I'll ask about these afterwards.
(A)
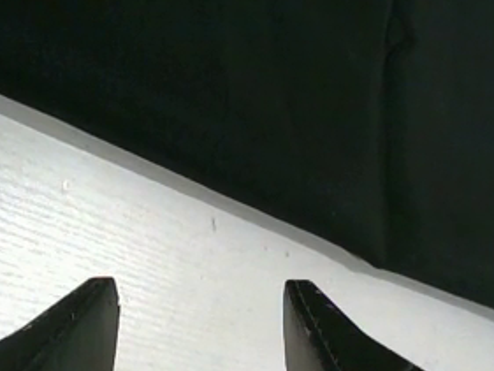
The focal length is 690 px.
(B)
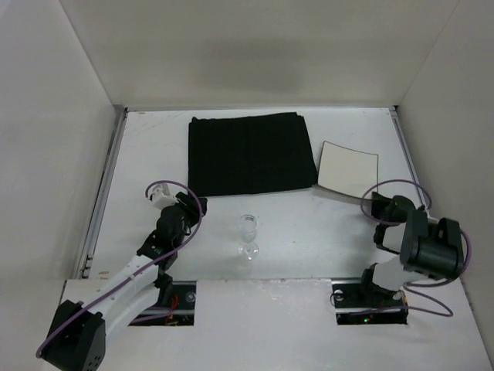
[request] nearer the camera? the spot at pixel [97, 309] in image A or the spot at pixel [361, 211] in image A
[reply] spot at pixel [97, 309] in image A
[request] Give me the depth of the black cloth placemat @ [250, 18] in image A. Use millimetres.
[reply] 277
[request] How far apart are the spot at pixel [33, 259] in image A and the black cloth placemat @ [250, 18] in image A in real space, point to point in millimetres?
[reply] 130
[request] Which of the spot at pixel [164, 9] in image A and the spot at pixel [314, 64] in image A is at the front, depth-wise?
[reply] spot at pixel [164, 9] in image A
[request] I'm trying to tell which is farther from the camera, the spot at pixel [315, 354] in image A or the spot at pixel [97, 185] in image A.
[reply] spot at pixel [97, 185] in image A
